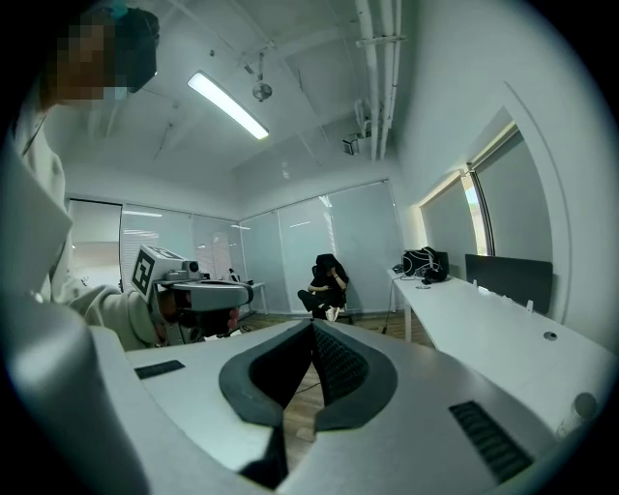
depth order the point at (398,305) vs the point at (429,191) - farther: The point at (398,305)
the point at (291,196) depth value: 3.0 m
dist the point at (429,191) to the point at (347,243): 1.6 m
sensor-to-point at (347,243) distance: 2.7 m
the point at (260,326) depth: 2.5 m
the point at (338,158) depth estimate: 2.7 m
distance camera to the point at (362,268): 2.6 m
